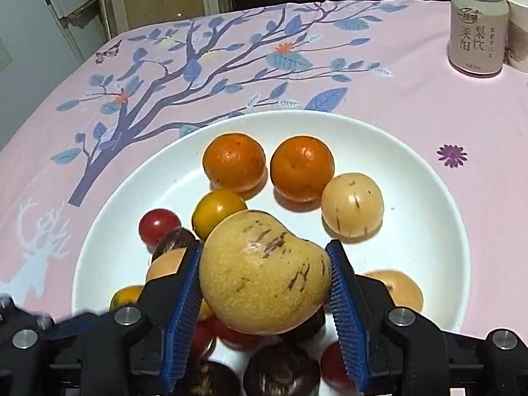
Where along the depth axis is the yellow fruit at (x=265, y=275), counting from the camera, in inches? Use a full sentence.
From the viewpoint of this photo, the yellow fruit at (x=265, y=275) is 3.9in away.
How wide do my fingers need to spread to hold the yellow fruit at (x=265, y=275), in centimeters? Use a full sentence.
A grasp on the yellow fruit at (x=265, y=275) requires a jaw opening of about 4.2cm.
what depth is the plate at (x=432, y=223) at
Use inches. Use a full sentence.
Measured from the camera, the plate at (x=432, y=223) is 8.1in away.
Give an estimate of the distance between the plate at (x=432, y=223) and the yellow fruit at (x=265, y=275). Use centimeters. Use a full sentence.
The real-world distance between the plate at (x=432, y=223) and the yellow fruit at (x=265, y=275) is approximately 15.0cm.
